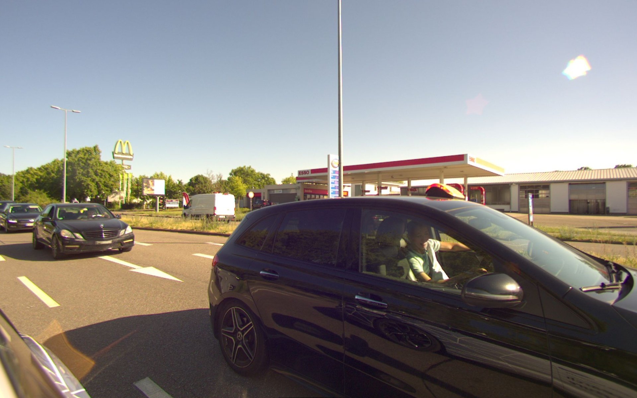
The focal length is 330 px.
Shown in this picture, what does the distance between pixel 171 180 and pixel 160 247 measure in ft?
219

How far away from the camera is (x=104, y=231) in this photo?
30.9ft

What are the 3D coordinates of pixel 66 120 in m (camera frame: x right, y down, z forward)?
(-23.61, -7.21, 31.65)

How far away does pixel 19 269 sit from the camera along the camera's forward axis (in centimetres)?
747

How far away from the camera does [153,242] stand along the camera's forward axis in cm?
1261

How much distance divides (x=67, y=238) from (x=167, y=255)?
2.49 metres

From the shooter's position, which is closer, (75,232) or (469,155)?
(75,232)

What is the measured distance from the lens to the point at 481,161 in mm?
35659

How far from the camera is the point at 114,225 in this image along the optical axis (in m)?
9.77

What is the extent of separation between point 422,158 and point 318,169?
1488 cm

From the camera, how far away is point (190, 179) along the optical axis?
7356 cm

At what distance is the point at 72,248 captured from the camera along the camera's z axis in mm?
8946

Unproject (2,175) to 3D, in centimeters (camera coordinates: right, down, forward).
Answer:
(-5410, -382, 5752)

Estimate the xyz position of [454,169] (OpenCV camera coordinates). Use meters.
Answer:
(16.18, -3.14, 38.14)

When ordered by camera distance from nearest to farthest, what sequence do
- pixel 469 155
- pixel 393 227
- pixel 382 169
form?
pixel 393 227 → pixel 469 155 → pixel 382 169

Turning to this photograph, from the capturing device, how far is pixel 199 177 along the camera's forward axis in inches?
2916

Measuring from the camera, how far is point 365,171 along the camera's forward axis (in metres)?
40.0

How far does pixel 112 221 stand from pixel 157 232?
7115 millimetres

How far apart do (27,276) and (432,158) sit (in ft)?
111

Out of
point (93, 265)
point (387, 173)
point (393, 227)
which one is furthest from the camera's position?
point (387, 173)

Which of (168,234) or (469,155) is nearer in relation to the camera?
(168,234)

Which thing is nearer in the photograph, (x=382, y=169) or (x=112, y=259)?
(x=112, y=259)

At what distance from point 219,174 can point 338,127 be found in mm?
40680
